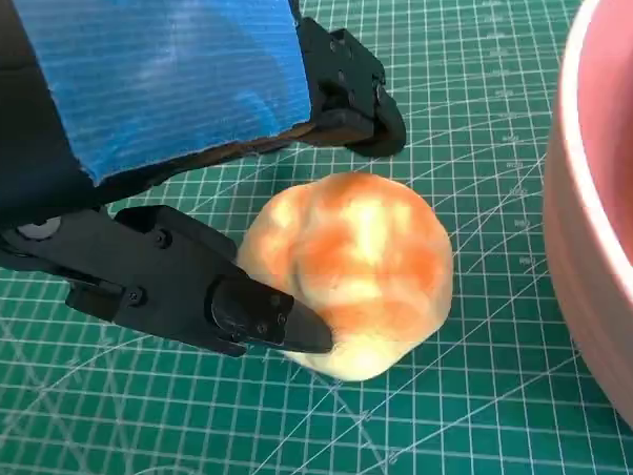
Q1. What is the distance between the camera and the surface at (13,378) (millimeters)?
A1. 178 mm

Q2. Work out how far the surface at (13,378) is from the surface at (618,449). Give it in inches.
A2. 9.3 in

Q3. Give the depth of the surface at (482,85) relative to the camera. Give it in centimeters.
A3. 22.2 cm

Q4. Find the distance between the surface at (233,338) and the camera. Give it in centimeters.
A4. 9.5 cm

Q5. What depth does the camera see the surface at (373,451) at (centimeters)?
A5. 14.5 cm

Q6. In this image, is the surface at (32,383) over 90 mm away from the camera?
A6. Yes

